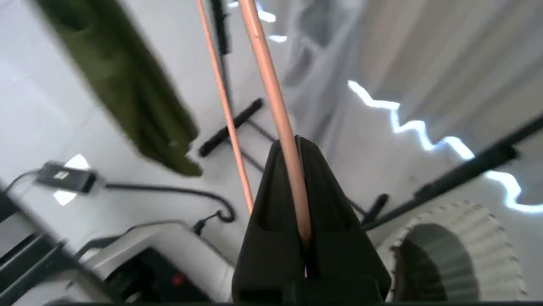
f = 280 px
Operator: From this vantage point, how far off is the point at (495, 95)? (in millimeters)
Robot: 1013 mm
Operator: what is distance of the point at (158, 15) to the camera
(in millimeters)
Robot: 1609 mm
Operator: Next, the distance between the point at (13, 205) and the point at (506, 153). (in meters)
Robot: 0.816 m
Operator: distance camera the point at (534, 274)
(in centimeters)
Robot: 107.8 cm
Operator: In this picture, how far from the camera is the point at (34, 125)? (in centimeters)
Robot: 123.3 cm
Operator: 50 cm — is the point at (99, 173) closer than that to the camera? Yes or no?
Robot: No
